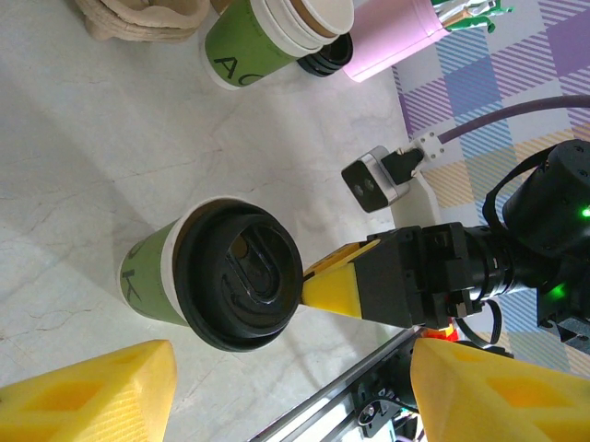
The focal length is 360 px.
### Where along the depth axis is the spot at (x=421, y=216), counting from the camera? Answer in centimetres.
26.2 centimetres

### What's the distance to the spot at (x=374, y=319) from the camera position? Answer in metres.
0.221 metres

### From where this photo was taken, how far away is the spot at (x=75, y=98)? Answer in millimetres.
278 millimetres

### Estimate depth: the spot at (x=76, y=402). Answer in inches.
2.7 inches

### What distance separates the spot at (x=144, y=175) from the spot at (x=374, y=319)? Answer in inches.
8.7 inches

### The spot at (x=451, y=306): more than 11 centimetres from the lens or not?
yep

